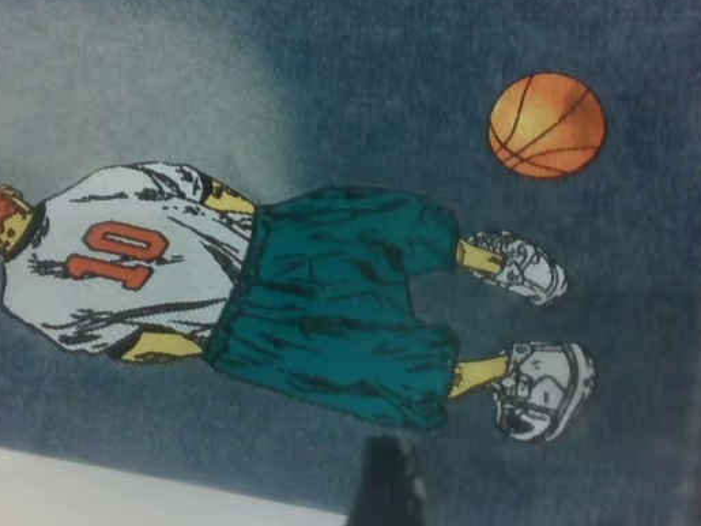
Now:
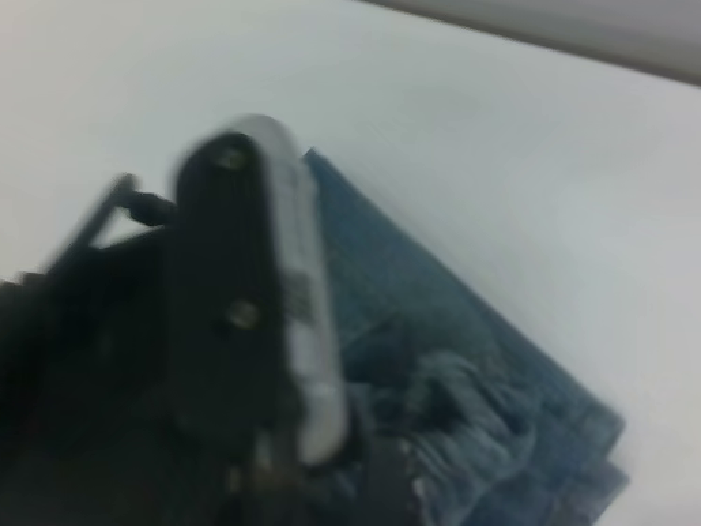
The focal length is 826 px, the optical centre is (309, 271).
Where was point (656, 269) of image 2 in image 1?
out of view
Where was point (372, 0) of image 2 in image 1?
out of view
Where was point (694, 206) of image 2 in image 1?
out of view
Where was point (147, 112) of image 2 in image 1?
out of view
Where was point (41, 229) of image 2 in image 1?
out of view
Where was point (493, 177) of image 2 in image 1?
out of view
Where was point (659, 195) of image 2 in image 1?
out of view
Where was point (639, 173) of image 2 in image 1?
out of view
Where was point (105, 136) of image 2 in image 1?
out of view
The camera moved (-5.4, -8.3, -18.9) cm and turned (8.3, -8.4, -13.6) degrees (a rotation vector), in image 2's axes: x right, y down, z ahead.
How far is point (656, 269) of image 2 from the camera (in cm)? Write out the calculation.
Same point in image 1: out of view, so can't triangulate
Depth: about 44.0 cm
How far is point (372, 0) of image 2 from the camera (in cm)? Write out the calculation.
Same point in image 1: out of view, so can't triangulate
Depth: about 61.6 cm
